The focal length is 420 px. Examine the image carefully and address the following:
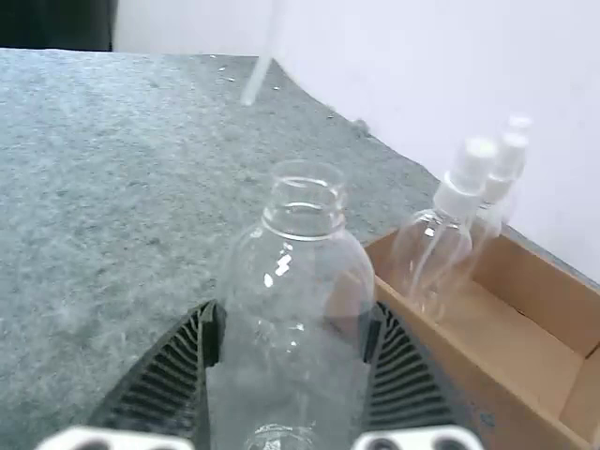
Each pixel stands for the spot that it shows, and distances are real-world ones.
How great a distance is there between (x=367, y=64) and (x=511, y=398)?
20.09 inches

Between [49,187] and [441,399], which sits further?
[49,187]

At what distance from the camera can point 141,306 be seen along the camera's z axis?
0.267m

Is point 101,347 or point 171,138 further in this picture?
point 171,138

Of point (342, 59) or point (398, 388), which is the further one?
point (342, 59)

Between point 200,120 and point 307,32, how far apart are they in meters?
0.302

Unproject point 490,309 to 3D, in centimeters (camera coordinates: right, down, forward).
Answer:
(15.6, 7.2, 36.4)

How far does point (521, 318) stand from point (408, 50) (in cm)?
37.6

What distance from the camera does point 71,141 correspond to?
38.1 centimetres

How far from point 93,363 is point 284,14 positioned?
63.7 cm

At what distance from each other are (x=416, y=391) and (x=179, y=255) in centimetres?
24.9

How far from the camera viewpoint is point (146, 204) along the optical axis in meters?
0.341

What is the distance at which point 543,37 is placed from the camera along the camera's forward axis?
0.450 metres

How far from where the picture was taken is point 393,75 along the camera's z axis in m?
0.591

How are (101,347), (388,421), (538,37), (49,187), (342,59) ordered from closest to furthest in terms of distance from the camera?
(388,421), (101,347), (49,187), (538,37), (342,59)

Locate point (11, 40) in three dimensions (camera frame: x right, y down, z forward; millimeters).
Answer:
(-744, -465, 1052)

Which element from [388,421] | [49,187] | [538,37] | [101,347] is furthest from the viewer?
[538,37]

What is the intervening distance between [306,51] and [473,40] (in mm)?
280

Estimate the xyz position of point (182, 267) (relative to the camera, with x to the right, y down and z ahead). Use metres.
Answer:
(-0.090, 0.030, 0.301)

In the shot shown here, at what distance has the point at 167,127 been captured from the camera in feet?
1.447

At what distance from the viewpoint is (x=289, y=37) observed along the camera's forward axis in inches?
27.74

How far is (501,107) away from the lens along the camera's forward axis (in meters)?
0.501

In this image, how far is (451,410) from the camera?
8.3 cm
